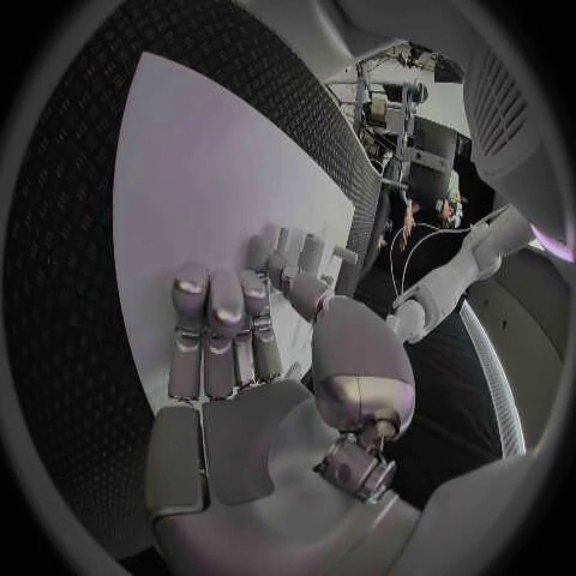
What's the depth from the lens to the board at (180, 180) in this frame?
Looks like 71 mm.
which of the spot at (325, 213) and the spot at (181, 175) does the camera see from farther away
The farther one is the spot at (325, 213).
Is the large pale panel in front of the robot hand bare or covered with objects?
Mostly bare
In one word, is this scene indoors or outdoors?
Indoors
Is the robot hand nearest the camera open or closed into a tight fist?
It is partly open, with its fingers bent forward over the pale panel.
